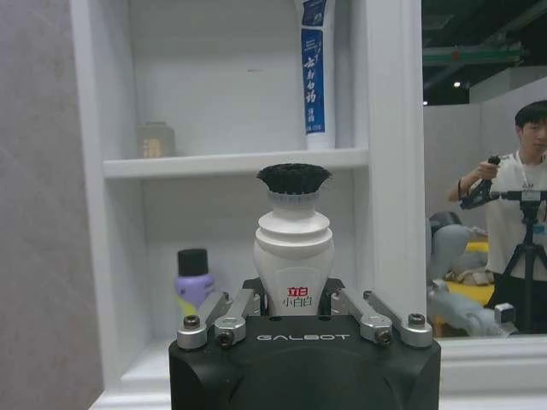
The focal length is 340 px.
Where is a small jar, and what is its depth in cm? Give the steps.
Location: (155, 139)
Endpoints: (138, 141), (174, 139)
Span in pixels = √((174 - 138)² + (141 - 139)²) = 36 px
True span ≈ 3.7 cm
Distance = focal length × true span / span in pixels = 340 × 3.7 / 36 = 34.9 cm
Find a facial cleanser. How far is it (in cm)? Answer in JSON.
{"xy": [294, 253], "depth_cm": 17.4}
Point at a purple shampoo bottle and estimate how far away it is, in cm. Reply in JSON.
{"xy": [194, 282], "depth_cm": 36.3}
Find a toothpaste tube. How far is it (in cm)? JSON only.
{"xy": [316, 69], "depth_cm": 36.3}
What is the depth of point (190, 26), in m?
0.393
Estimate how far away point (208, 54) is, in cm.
39.5
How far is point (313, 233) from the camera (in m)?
0.174
